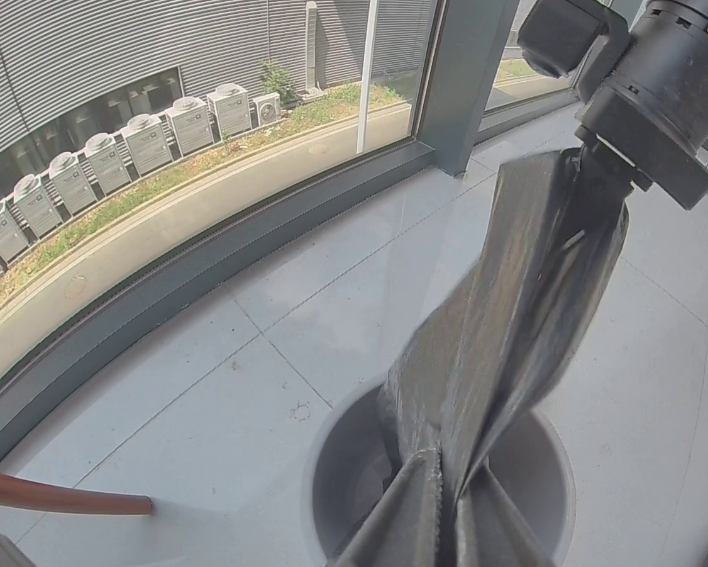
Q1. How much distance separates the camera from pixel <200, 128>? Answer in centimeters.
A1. 50.8 cm

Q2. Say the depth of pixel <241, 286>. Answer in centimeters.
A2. 63.5 cm

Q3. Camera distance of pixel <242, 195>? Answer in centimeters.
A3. 65.4 cm

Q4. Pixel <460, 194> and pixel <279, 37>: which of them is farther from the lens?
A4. pixel <460, 194>

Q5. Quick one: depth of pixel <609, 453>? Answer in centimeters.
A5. 42.0 cm

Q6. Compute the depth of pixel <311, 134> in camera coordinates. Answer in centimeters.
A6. 67.5 cm

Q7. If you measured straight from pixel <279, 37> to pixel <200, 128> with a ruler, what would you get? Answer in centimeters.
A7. 19.9 cm

